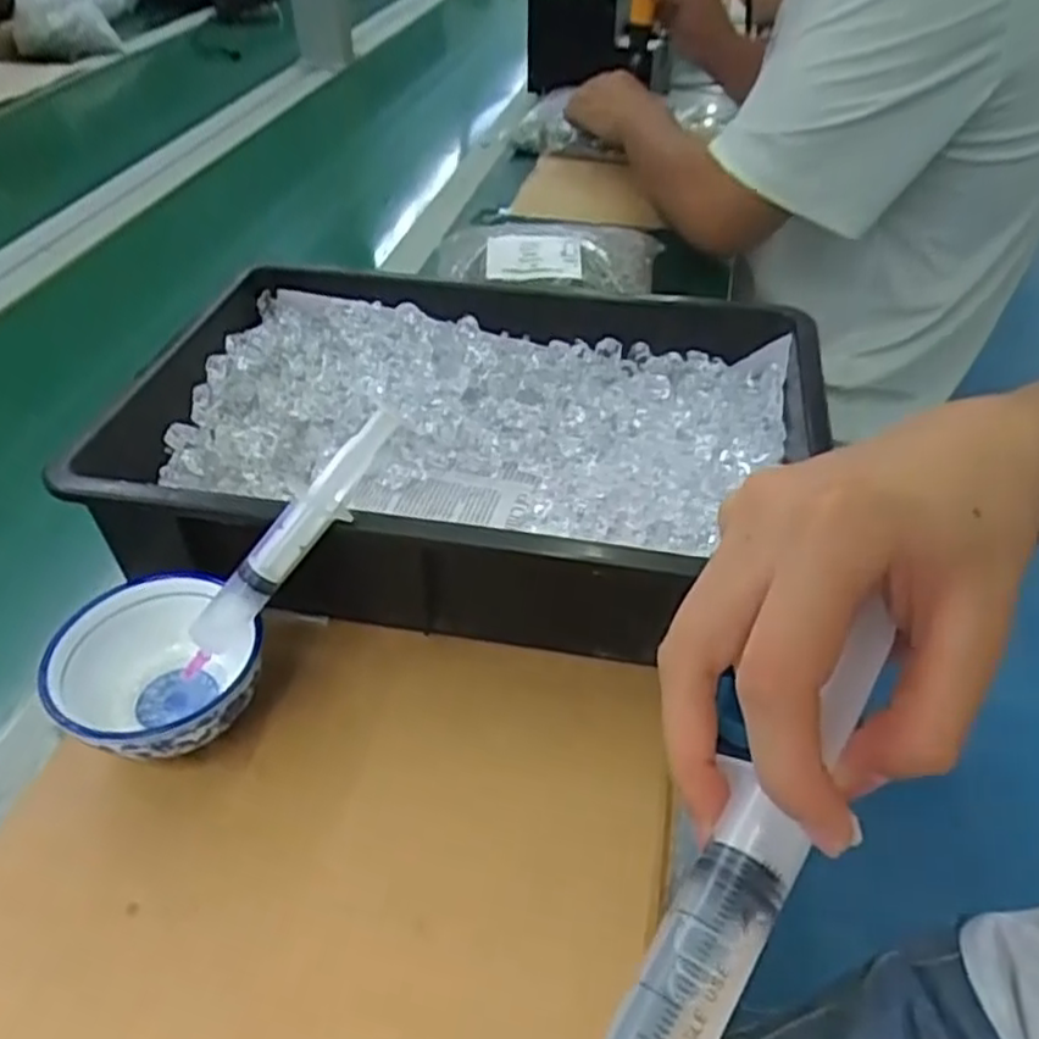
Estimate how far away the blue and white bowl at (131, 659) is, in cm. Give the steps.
Endpoints: (38, 668), (261, 668)
Actual size ≈ 11.1 cm
Apparent size = 261 - 38 = 223 px
Focal length ≈ 840 px
Distance = focal length * actual size / apparent size = 840 * 11.1 / 223 = 41.8 cm
